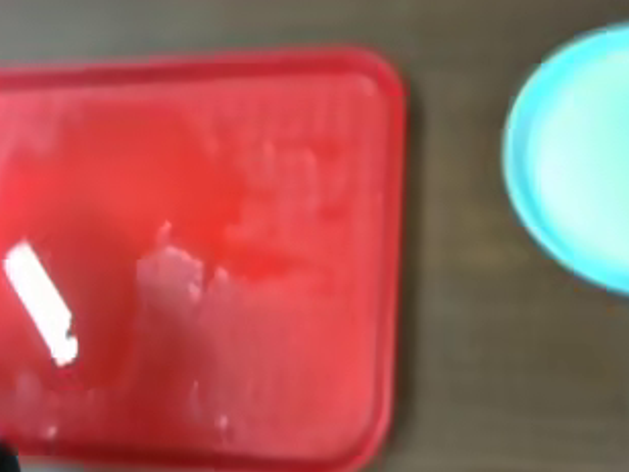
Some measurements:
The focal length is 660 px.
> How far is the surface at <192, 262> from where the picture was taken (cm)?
46.2
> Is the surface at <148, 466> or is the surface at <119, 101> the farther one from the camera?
surface at <119, 101>
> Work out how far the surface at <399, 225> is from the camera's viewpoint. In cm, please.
42.8
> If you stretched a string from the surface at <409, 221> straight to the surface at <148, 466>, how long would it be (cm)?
22.5
